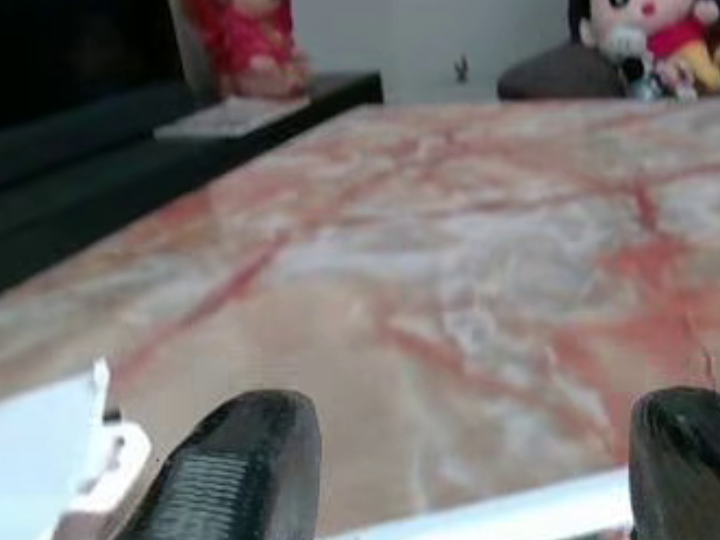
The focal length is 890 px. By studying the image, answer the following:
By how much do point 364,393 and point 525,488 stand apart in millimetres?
101

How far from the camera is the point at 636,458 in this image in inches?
4.05

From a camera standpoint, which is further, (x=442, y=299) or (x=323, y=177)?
(x=323, y=177)

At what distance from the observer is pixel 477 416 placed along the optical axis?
346 millimetres

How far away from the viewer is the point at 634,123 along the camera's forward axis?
766mm

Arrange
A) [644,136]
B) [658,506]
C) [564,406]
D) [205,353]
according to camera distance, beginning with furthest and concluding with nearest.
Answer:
[644,136] → [205,353] → [564,406] → [658,506]

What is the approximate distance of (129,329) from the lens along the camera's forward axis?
482 millimetres

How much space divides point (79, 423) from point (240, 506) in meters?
0.271

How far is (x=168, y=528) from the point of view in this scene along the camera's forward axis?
6.6 centimetres

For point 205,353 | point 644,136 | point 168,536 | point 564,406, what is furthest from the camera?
point 644,136

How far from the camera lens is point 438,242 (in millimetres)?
541

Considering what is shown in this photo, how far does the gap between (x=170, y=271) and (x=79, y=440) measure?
256mm

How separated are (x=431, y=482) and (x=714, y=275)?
220 mm

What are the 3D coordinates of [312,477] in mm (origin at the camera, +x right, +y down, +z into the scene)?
(-5, 24, 100)

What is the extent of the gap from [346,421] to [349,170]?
0.404m

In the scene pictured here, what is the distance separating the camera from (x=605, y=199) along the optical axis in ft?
1.911

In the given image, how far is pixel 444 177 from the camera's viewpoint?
676mm

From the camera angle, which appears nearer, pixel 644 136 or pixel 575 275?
pixel 575 275

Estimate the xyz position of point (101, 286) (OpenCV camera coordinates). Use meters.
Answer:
(-0.158, 0.011, 0.552)

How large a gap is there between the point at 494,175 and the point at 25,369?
364 mm

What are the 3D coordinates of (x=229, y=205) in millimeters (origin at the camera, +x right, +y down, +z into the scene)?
(-98, -48, 684)

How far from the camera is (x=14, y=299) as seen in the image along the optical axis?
0.553 m

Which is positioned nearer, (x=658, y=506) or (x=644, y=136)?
(x=658, y=506)
